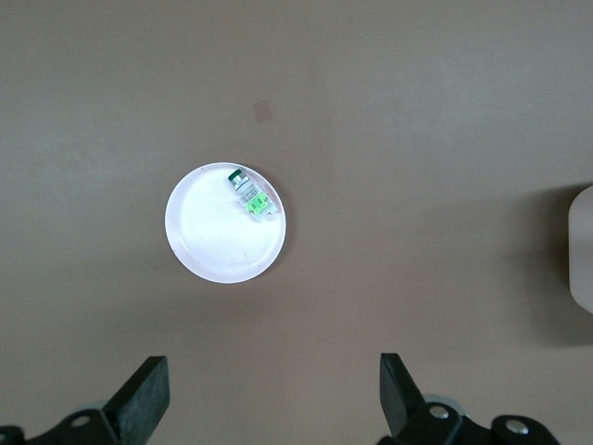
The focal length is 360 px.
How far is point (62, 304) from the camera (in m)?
0.595
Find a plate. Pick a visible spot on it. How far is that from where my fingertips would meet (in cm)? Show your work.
Where the fingertips would meet: pixel (276, 362), depth: about 16.4 cm
Plate: pixel (217, 240), depth: about 56.4 cm
Ahead = object depth - fingertip depth = 56.4 - 16.4 = 40.0 cm
Right of the fingertips: about -11.9 cm
Down from the fingertips: about -4.0 cm
Distance = sqrt(ahead^2 + right^2 + down^2) = sqrt(40.0^2 + (-11.9)^2 + (-4.0)^2) = 41.9 cm
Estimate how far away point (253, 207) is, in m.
0.525
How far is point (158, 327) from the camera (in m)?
0.593
